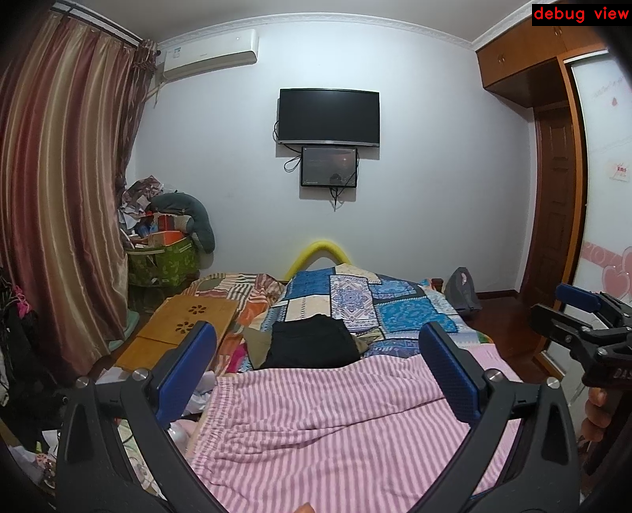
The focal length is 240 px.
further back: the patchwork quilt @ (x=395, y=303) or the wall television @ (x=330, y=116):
The wall television
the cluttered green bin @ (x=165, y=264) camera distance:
1.4 metres
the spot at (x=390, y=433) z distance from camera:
0.3 metres
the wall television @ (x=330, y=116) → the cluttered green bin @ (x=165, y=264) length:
1.5 metres
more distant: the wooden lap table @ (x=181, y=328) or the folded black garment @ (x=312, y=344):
The wooden lap table
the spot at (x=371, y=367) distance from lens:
0.5 metres
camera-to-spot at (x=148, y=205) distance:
1.5 metres
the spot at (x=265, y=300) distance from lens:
1.2 metres
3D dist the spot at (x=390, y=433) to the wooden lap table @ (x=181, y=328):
0.8 metres
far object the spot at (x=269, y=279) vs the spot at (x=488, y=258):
The spot at (x=488, y=258)
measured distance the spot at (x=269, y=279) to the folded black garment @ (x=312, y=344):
0.7 metres
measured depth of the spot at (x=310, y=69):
1.5 metres
